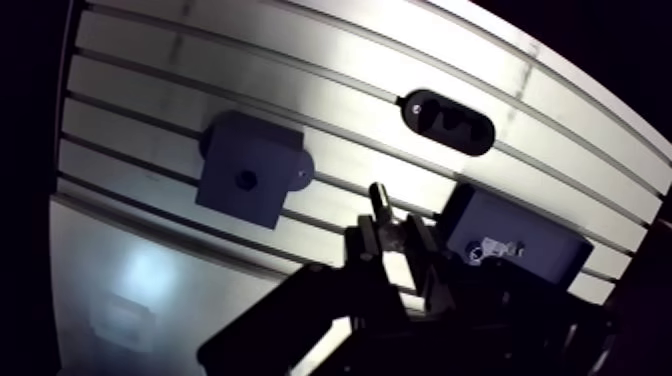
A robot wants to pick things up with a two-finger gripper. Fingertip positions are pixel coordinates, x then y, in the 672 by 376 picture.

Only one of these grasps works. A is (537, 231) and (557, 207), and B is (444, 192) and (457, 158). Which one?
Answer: A

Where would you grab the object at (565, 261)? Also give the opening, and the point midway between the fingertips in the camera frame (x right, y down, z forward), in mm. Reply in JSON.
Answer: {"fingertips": [[527, 224], [539, 204]], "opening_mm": 28, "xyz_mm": [251, 26, 404]}

